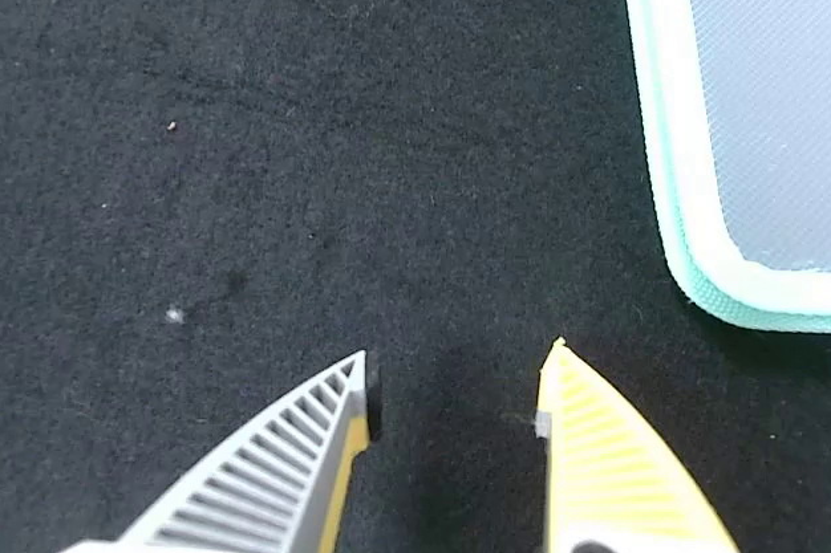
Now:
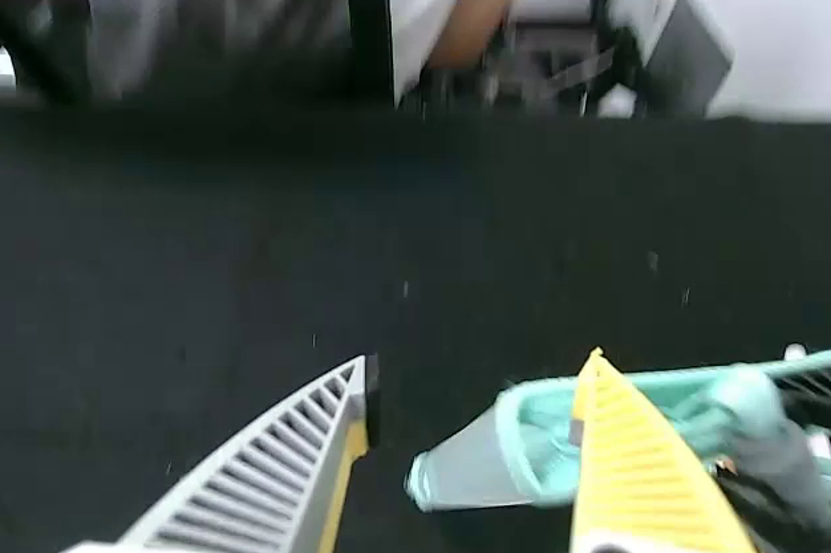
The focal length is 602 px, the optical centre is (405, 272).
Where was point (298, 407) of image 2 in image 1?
on the gripper
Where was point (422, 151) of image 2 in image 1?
out of view
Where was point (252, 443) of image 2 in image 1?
on the gripper
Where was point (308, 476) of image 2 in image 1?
on the gripper
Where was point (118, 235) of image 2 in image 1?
out of view
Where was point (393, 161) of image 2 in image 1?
out of view
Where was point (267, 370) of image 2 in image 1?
[355, 1]
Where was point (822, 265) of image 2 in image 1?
out of view
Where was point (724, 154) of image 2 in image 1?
out of view
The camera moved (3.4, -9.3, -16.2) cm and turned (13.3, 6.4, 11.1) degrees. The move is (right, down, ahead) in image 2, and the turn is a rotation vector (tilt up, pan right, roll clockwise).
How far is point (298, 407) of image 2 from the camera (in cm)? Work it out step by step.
Match in image 1: it moves with the camera, so can't triangulate
Depth ≈ 11.2 cm
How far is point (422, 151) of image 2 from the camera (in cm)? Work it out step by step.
Match in image 1: out of view, so can't triangulate
Depth ≈ 45.9 cm
